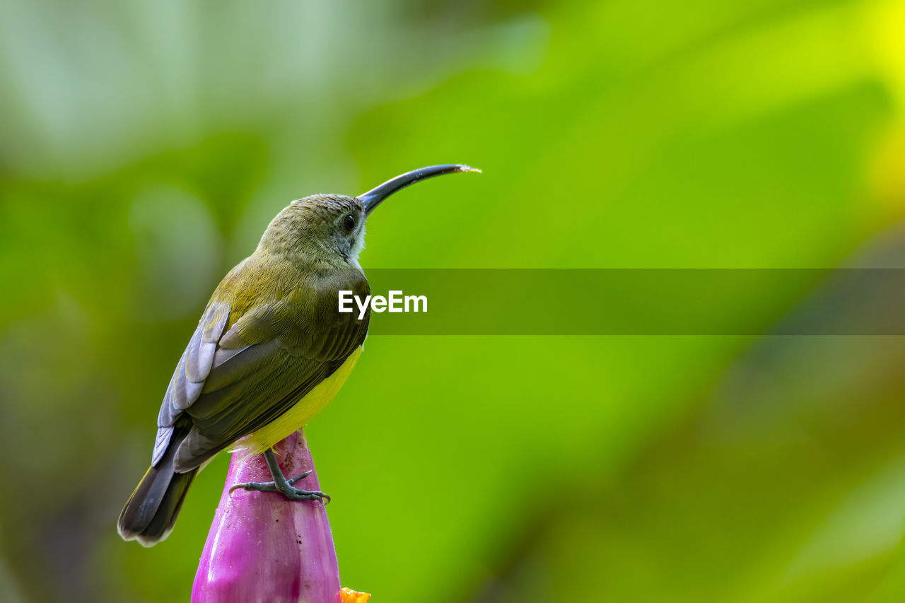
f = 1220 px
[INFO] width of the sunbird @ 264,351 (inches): 1.9
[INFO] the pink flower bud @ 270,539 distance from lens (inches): 12.6
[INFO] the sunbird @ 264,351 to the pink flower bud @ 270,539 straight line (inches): 3.4
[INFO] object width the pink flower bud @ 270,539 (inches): 1.8
